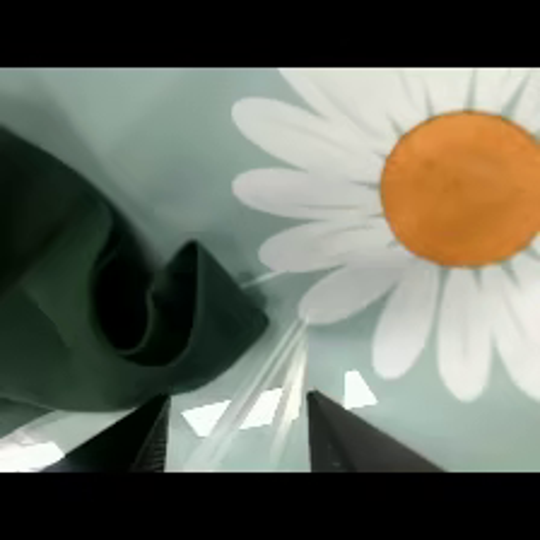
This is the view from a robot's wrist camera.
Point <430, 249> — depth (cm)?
15.2 cm
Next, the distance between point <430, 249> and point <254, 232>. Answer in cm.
5.3 cm
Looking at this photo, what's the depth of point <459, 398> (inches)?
7.0 in
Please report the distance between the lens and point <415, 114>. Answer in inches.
5.3 in
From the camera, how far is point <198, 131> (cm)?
16.3 cm
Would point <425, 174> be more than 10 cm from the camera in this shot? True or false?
True
